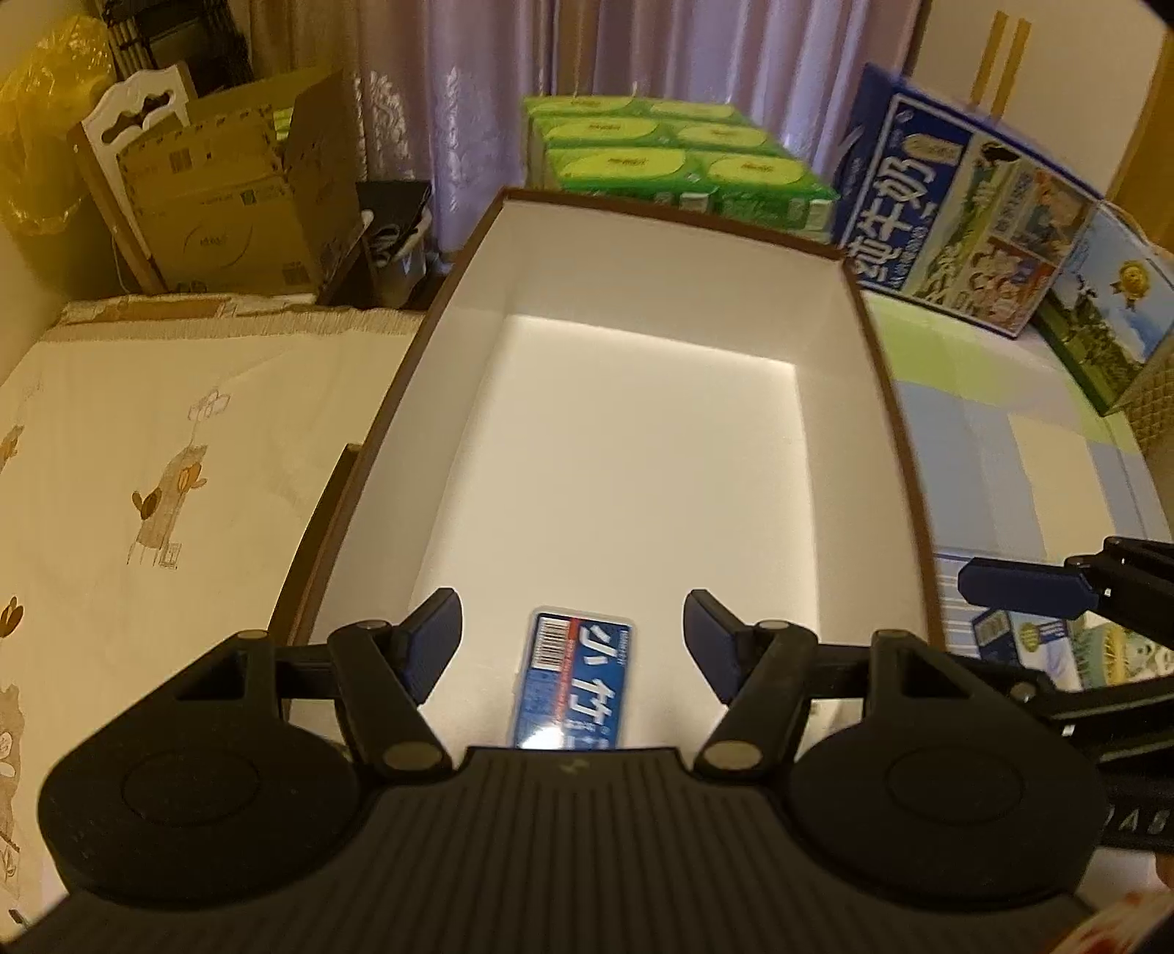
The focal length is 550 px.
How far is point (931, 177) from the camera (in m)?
0.377
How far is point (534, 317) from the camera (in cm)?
42.9
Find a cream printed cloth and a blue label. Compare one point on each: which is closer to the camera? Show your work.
Cream printed cloth: pixel (147, 456), depth ≈ 65.7 cm
Blue label: pixel (573, 678), depth ≈ 24.6 cm
Depths: 24.6 < 65.7
Closer to the camera: blue label
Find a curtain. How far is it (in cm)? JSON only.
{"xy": [660, 52], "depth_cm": 106.3}
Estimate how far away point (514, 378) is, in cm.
39.4
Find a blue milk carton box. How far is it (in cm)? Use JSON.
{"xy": [968, 213], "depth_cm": 39.2}
